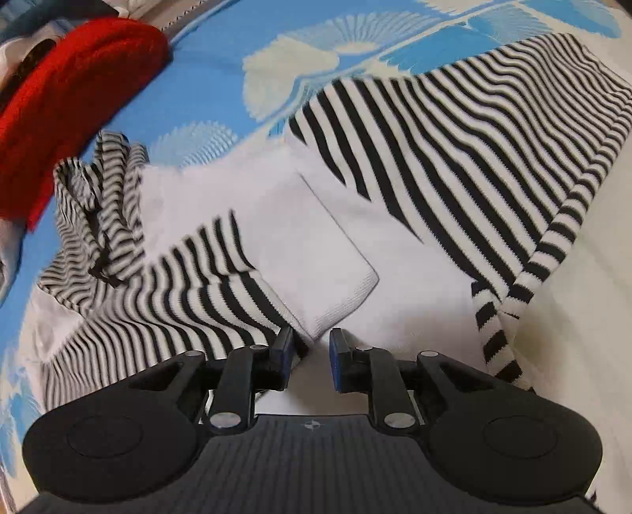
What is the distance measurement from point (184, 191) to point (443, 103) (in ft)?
0.775

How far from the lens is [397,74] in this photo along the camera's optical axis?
0.734ft

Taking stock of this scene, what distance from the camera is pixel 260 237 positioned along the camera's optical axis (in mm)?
198

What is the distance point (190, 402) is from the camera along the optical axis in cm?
6.8

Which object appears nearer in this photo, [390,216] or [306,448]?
[306,448]

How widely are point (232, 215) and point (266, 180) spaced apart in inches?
1.45

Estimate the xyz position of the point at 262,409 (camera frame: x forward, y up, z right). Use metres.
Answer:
(0.163, -0.088, -0.032)

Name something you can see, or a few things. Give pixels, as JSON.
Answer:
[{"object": "bright red fuzzy fabric mound", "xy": [67, 91]}]

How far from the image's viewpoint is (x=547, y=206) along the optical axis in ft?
0.443

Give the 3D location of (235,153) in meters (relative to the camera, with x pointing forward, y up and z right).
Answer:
(0.259, 0.106, -0.074)

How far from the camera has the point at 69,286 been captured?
27.5cm

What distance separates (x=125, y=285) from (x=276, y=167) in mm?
180

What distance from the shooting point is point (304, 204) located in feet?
0.638

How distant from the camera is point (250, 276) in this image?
0.191 metres

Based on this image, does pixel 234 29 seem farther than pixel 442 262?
Yes

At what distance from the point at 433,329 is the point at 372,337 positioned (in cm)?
3.3

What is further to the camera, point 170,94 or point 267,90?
point 170,94

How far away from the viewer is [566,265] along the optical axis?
12.7 cm
